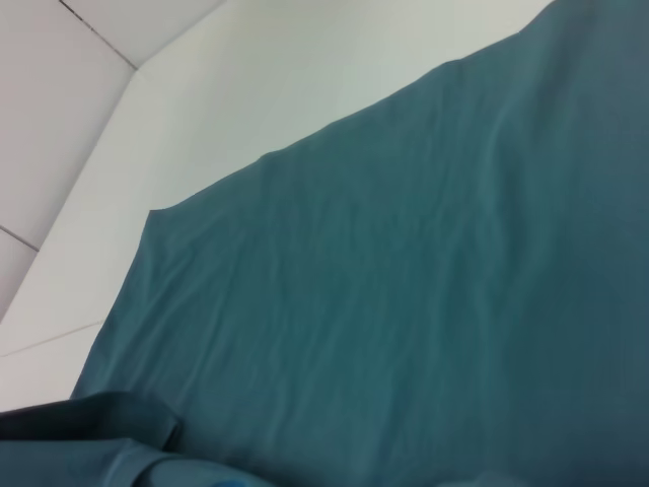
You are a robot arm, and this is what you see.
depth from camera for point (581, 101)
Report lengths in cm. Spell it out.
thirty-five centimetres
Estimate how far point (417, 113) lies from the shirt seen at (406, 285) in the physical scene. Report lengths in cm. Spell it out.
fifteen centimetres
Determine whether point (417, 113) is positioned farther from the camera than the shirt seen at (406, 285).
yes
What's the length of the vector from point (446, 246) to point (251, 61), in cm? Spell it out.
forty-seven centimetres
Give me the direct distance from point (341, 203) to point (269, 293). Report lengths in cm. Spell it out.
eight centimetres
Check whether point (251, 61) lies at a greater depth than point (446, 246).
yes
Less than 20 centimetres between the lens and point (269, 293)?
no
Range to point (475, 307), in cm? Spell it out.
thirty-one centimetres
